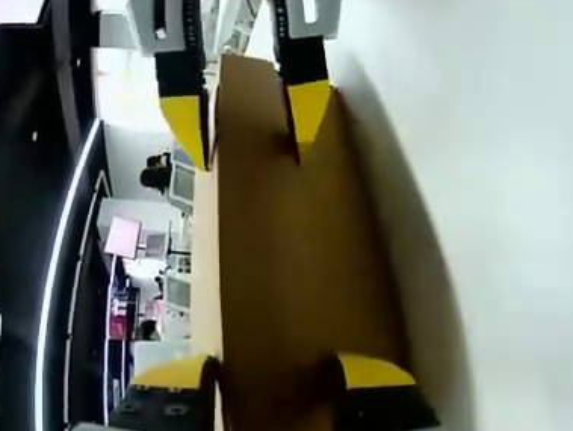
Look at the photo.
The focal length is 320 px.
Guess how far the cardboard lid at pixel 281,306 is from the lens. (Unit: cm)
That's 12.6 centimetres.
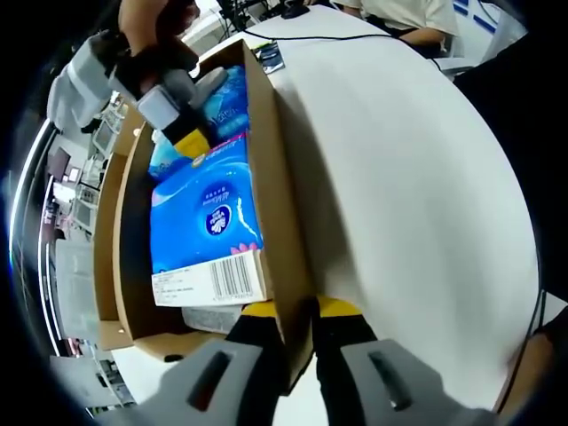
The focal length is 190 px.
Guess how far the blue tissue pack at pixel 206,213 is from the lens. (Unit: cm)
That's 11.7 centimetres.
